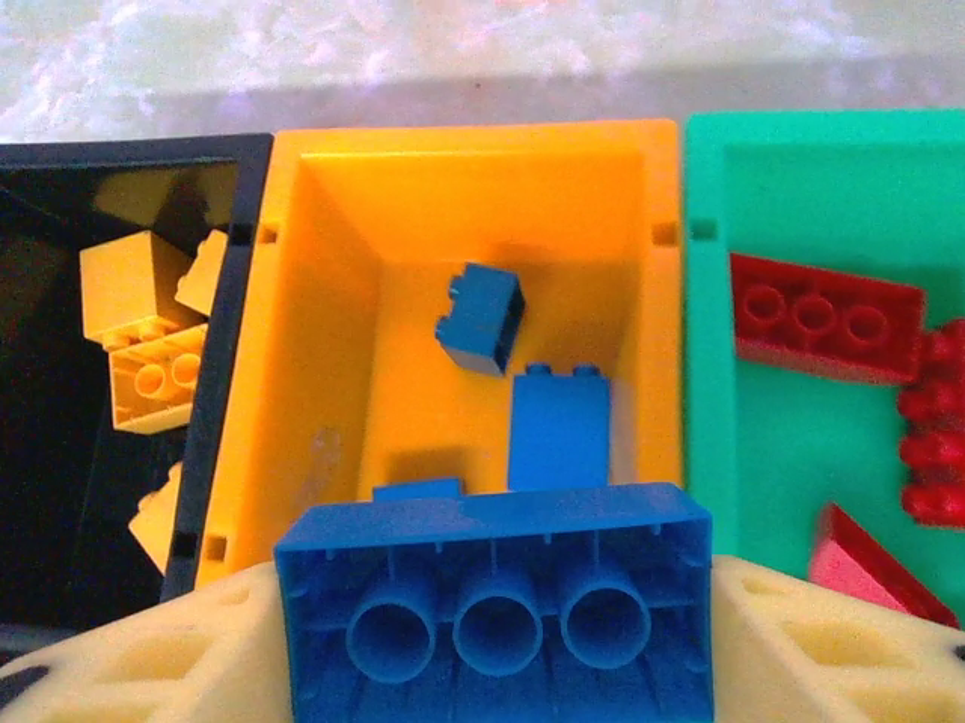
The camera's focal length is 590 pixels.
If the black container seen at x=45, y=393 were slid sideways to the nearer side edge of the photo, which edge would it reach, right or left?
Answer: left
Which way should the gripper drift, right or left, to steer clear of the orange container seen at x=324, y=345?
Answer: right
